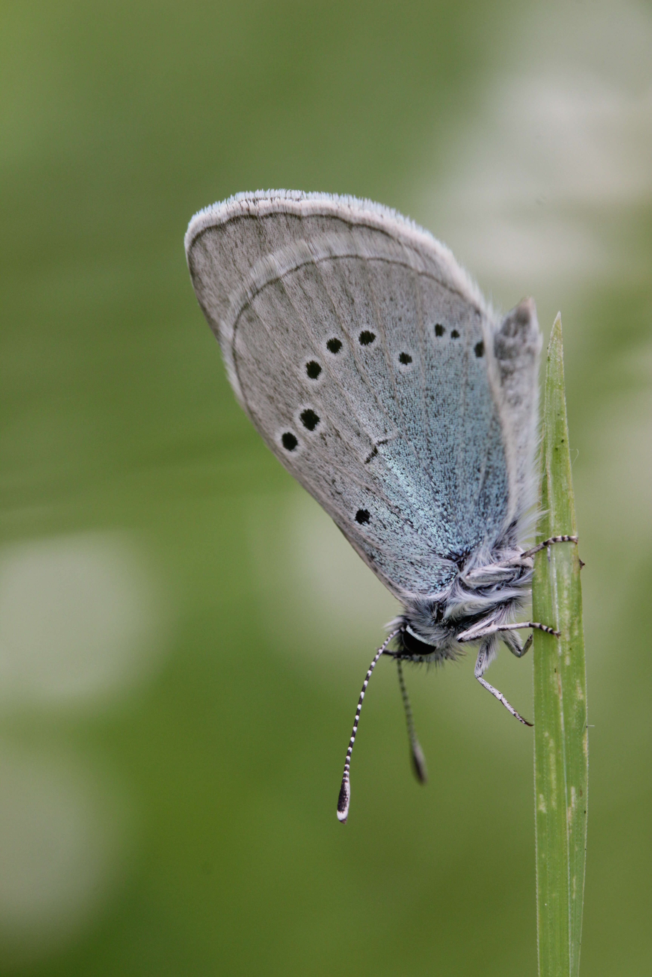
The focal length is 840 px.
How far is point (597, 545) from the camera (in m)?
0.03
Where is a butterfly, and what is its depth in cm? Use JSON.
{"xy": [385, 410], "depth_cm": 2.7}
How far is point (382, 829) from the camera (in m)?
0.03
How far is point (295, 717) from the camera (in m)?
0.03
